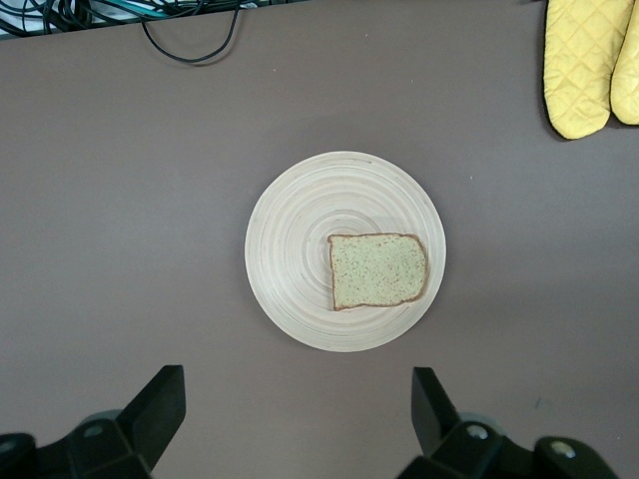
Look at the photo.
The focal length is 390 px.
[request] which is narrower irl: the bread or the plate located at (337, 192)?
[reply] The bread
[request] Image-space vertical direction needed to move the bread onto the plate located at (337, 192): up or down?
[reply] Up
